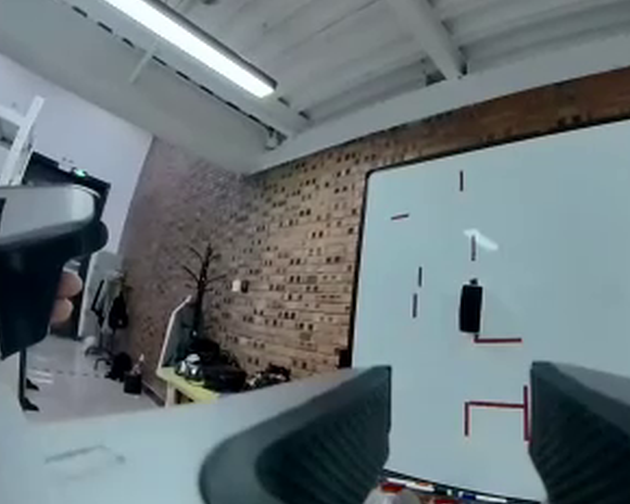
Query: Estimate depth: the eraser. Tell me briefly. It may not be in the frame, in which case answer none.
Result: I'd say 0.72 m.
